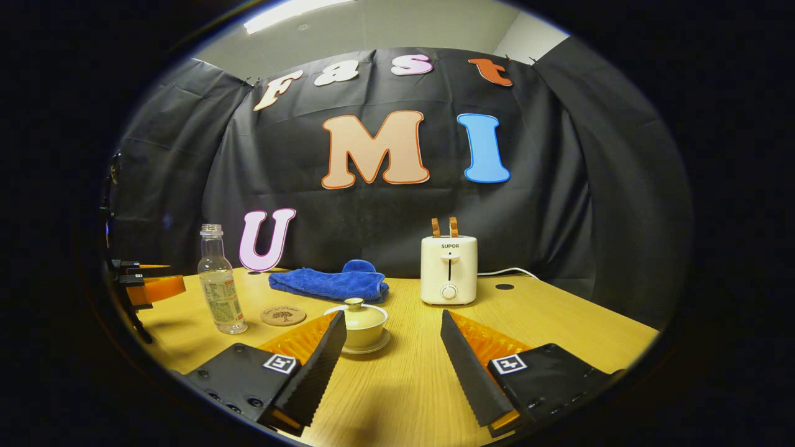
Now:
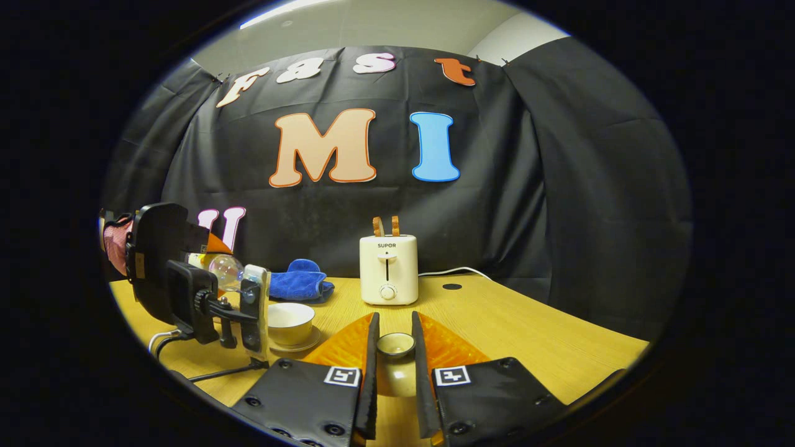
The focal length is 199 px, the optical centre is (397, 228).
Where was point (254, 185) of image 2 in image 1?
[304, 187]
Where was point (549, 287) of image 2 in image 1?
[593, 287]
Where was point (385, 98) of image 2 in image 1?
[430, 100]
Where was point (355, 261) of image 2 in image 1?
[412, 262]
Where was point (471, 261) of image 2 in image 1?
[522, 262]
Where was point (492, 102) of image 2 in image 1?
[532, 102]
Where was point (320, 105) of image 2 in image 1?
[366, 107]
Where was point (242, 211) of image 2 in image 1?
[292, 212]
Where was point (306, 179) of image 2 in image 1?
[360, 181]
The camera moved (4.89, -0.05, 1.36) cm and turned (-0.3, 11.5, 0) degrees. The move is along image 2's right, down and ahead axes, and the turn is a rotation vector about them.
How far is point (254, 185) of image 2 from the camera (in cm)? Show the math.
Same point in image 1: (304, 187)
Lens distortion: too large to triangulate
Depth ~ 60.1 cm
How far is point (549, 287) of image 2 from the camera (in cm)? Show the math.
Same point in image 1: (593, 287)
Lens distortion: too large to triangulate
Depth ~ 53.2 cm
